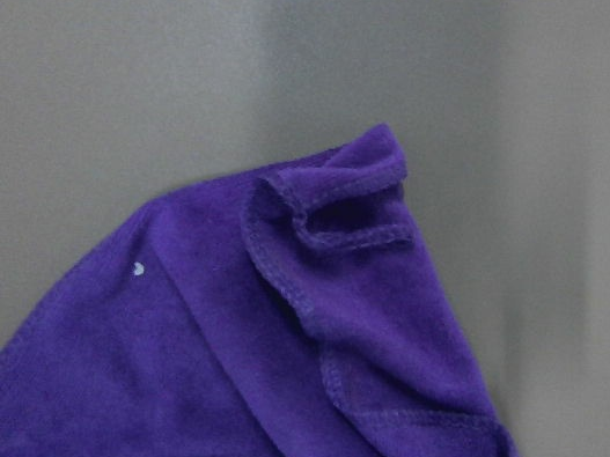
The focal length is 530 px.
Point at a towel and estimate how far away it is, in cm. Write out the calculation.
Position in the image: (252, 353)
Edge pixels: (23, 322), (456, 322)
Size in the image = 456 - 23 = 433 px
Real size ~ 15.1 cm
Distance from the camera = focal length * real size / size in the image = 530 * 15.1 / 433 = 18.5 cm
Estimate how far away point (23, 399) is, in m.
0.18
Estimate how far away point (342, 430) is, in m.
0.18
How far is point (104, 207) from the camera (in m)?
0.19
